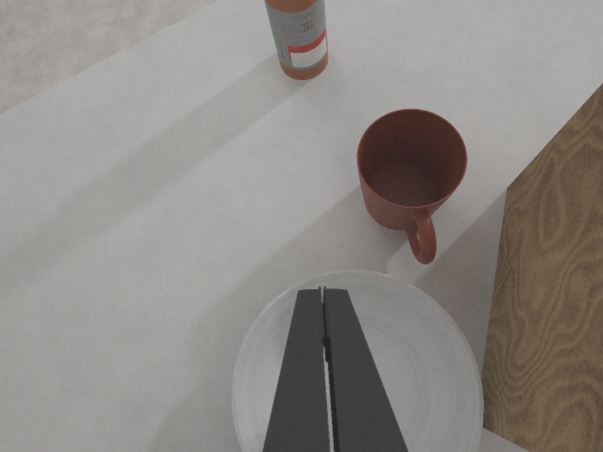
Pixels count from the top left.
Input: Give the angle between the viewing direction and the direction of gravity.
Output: 17 deg
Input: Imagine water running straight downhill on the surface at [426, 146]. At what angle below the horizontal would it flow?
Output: 85 deg
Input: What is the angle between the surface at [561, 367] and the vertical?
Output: 0 deg
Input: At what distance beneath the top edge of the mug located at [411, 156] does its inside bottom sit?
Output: 0.072 m
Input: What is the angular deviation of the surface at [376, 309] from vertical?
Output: 47 deg
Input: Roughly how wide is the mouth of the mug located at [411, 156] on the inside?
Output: 0.068 m
